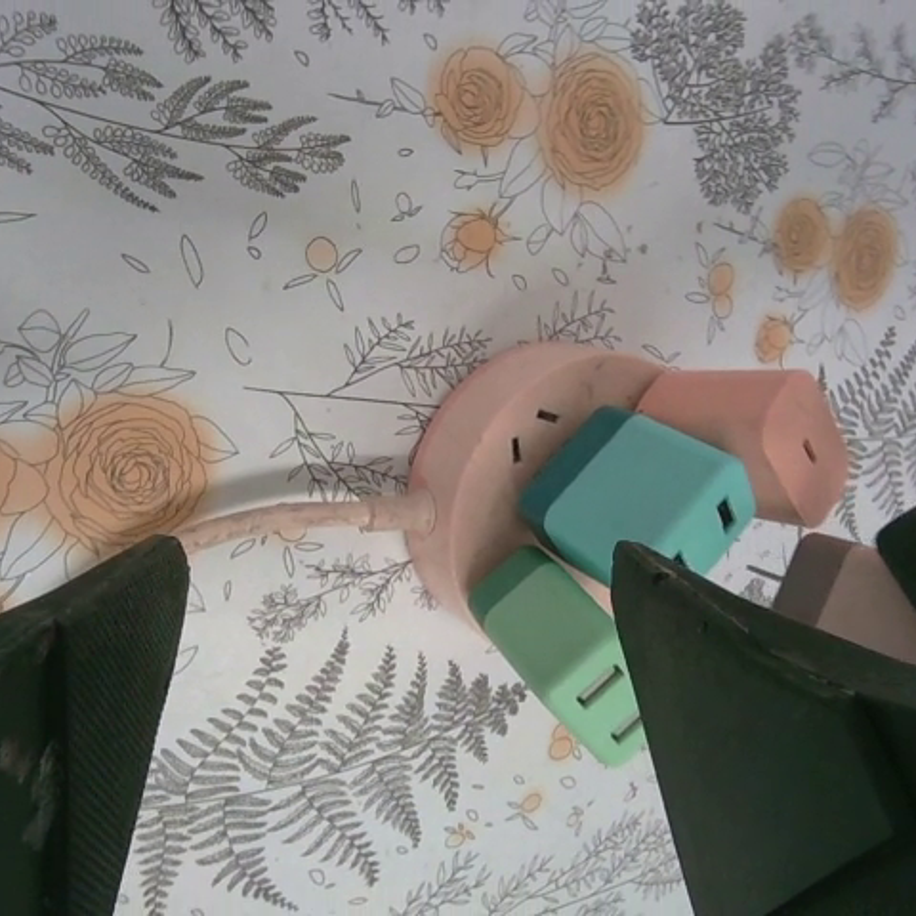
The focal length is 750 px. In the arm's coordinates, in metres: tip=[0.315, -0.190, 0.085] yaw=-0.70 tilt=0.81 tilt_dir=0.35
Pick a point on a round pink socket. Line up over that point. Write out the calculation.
Round pink socket: at (525, 401)
Going straight down, the gripper lands at: (280, 482)
Gap right in the image ≈ 0.062 m
Gap up in the image ≈ 0.023 m
Image right, in the arm's axes = (cos(yaw), sin(yaw)) = (cos(-0.70), sin(-0.70)) = (0.765, -0.644)
Image up, in the arm's axes = (-sin(yaw), cos(yaw)) = (0.644, 0.765)
Move = gap right × image right + gap up × image up = 0.062 × (0.765, -0.644) + 0.023 × (0.644, 0.765) = (0.062, -0.022) m
Goal = tip + move = (0.315, -0.190) + (0.062, -0.022) = (0.377, -0.212) m
Distance to move = √(0.062² + (-0.022)²) = 0.066 m
Lined up before moving (within 0.02 m)? 0.066 ≥ 0.02, so no
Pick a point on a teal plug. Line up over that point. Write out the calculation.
Teal plug: at (632, 478)
Going straight down, the gripper lands at: (280, 482)
Gap right in the image ≈ 0.071 m
Gap up in the image ≈ 0.006 m
Image right, in the arm's axes = (cos(yaw), sin(yaw)) = (cos(-0.70), sin(-0.70)) = (0.765, -0.644)
Image up, in the arm's axes = (-sin(yaw), cos(yaw)) = (0.644, 0.765)
Move = gap right × image right + gap up × image up = 0.071 × (0.765, -0.644) + 0.006 × (0.644, 0.765) = (0.058, -0.041) m
Goal = tip + move = (0.315, -0.190) + (0.058, -0.041) = (0.373, -0.231) m
Distance to move = √(0.058² + (-0.041)²) = 0.071 m
Lined up before moving (within 0.02 m)? 0.071 ≥ 0.02, so no
